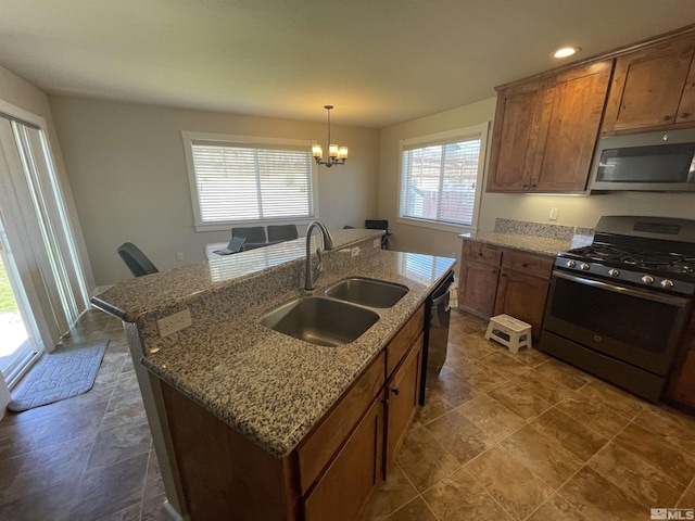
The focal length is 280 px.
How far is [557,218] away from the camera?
9.29ft

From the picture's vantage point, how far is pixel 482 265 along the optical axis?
292 centimetres

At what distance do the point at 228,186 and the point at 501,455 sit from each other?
14.6 ft

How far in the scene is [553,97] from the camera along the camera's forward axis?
247 cm

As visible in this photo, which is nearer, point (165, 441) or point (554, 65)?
point (165, 441)

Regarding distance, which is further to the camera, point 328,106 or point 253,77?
point 328,106

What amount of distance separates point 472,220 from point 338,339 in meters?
3.04

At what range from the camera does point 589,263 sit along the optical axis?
2049 mm

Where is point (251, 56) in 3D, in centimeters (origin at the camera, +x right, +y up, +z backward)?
(-78, 166, -224)

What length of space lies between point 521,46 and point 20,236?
4.29 m

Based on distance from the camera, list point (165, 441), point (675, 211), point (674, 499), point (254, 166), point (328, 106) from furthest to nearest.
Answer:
point (254, 166) > point (328, 106) > point (675, 211) > point (674, 499) > point (165, 441)

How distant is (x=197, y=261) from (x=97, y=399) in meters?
2.55

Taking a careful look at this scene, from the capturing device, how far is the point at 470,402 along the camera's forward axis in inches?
75.7

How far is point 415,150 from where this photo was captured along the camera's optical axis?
4.51 m

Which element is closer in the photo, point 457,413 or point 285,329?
point 285,329

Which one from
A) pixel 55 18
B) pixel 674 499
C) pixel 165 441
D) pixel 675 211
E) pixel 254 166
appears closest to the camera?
pixel 165 441

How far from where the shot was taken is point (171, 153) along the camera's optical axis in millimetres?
3789

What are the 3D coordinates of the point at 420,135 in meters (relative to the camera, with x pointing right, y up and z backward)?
(1.15, 1.97, -4.33)

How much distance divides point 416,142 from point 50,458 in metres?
4.98

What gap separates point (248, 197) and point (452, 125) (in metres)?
3.24

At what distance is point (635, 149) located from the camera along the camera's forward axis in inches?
81.1

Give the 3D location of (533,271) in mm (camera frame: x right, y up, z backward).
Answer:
(1664, -102, -2461)

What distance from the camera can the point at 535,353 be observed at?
8.09 ft
